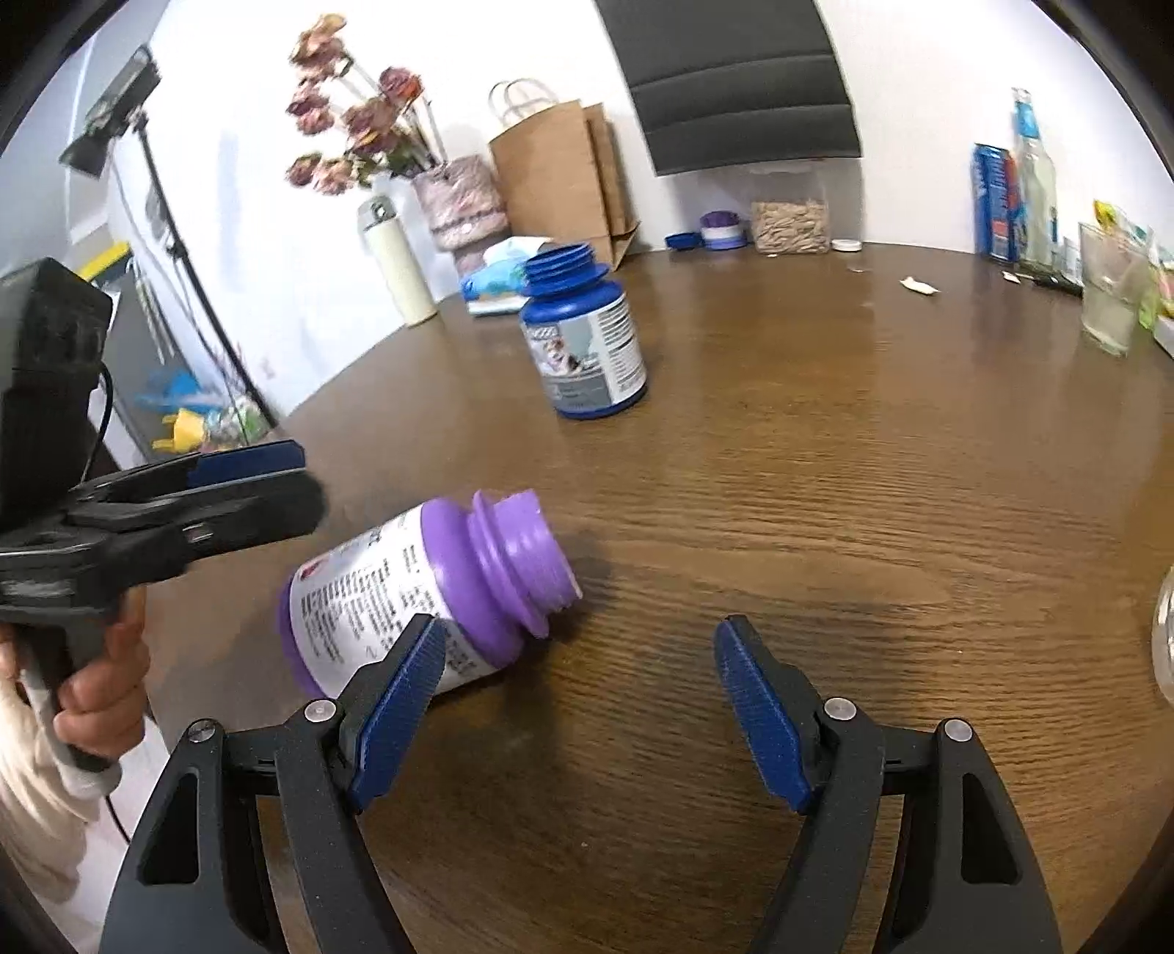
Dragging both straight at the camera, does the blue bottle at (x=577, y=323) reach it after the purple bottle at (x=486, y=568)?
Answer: yes
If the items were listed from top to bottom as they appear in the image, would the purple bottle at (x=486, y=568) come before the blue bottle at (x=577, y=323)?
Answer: no
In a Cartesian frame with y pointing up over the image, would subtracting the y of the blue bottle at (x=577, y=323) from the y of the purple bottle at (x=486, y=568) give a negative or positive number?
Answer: negative
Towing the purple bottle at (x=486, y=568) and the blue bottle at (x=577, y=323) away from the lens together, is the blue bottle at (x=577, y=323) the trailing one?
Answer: no
